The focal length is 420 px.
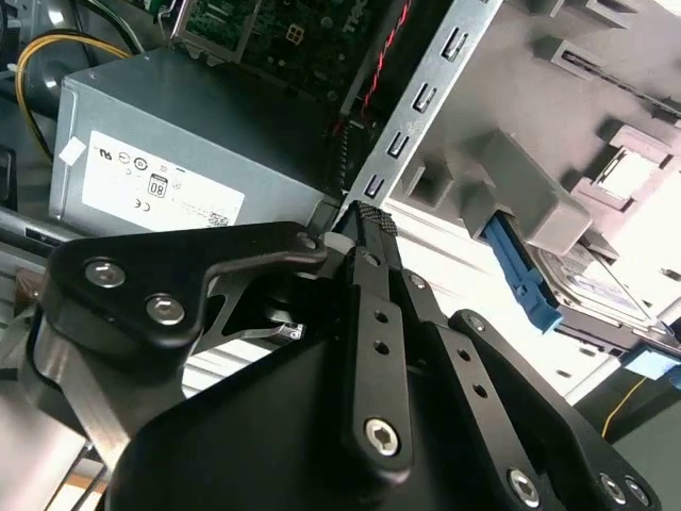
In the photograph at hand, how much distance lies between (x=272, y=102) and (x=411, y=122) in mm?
143

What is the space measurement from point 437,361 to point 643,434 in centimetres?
216.2

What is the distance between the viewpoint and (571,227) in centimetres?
23.1

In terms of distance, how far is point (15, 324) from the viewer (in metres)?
0.453

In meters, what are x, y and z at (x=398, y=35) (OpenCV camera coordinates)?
(0.024, -0.088, 0.169)

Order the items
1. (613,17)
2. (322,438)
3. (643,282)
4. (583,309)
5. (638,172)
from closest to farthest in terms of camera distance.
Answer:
(322,438) → (583,309) → (613,17) → (638,172) → (643,282)

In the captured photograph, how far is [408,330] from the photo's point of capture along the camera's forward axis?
0.108m

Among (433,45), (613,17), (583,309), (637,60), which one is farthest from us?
(637,60)

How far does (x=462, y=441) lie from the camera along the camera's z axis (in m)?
0.074

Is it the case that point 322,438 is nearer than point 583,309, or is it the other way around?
point 322,438

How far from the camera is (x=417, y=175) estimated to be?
0.325 meters

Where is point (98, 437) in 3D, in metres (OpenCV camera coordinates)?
(-0.038, 0.029, 0.066)

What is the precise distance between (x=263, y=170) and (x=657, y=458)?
6.900ft

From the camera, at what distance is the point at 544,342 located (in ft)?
1.552

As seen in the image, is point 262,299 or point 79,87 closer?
point 262,299

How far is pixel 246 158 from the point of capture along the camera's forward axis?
0.204m

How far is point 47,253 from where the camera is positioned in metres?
0.228

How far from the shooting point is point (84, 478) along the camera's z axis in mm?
473

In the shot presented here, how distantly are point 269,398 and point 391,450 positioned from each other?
0.021 meters

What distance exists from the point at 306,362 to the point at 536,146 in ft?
1.095

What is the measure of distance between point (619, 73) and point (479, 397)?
13.36 inches

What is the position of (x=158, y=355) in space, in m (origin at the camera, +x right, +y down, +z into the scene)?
(-0.029, 0.016, 0.067)

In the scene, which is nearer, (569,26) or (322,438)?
(322,438)
